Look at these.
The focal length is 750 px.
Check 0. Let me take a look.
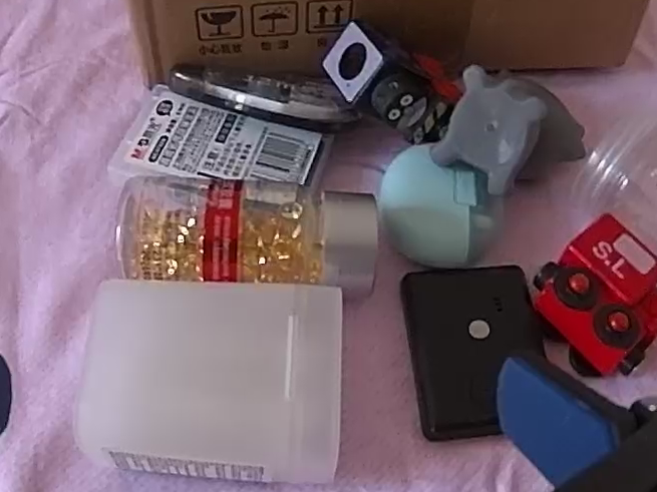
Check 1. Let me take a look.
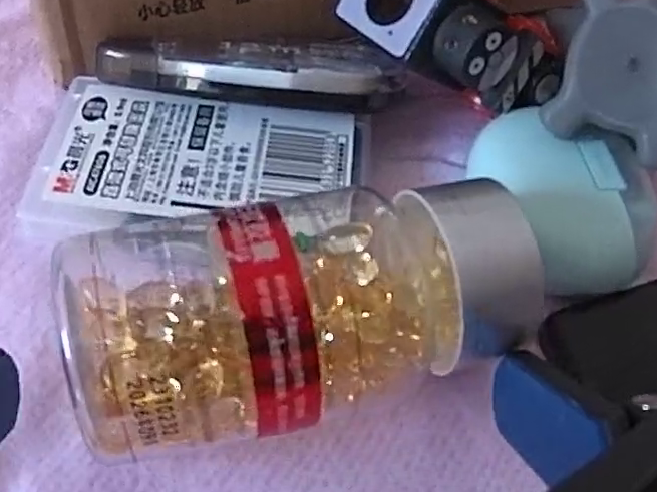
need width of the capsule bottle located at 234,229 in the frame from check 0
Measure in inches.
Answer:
Somewhere near 1.4 in.
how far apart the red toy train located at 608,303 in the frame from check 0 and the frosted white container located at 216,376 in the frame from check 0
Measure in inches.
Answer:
5.8 in
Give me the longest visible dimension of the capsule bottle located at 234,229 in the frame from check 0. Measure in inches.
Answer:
3.6 in end to end.
